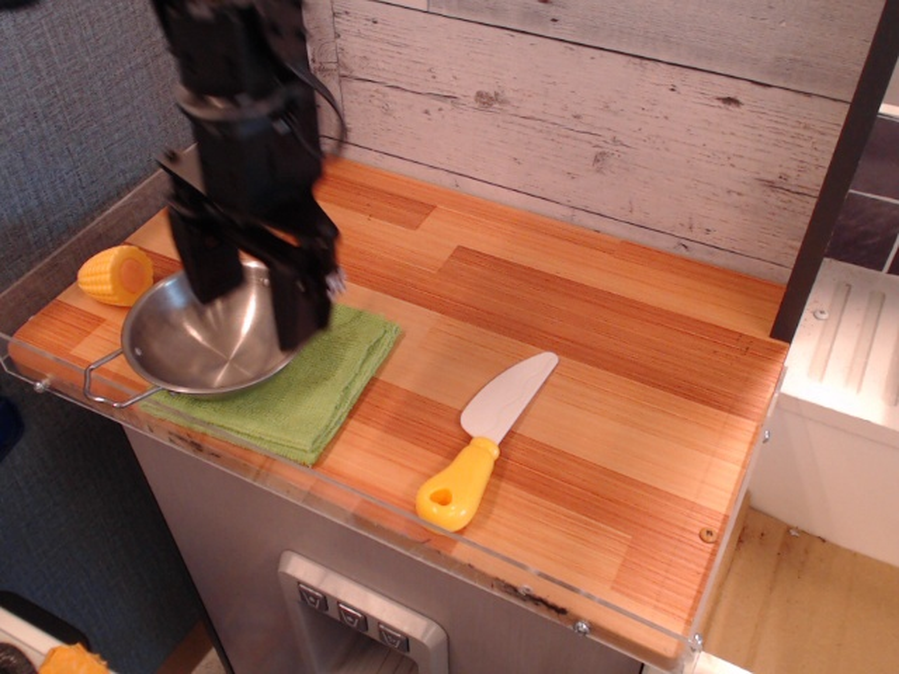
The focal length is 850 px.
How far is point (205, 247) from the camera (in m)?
0.392
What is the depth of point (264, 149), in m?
0.339
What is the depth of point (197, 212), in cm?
38.1
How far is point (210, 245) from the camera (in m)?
0.399
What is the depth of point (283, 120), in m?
0.341
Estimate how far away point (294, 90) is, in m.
0.339
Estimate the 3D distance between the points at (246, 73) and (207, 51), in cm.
1.6
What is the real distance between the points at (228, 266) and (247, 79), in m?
0.116
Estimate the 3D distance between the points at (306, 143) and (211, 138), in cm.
4.1
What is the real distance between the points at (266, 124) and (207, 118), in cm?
2.5
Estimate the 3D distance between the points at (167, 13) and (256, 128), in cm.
5.1
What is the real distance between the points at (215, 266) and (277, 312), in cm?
5.6
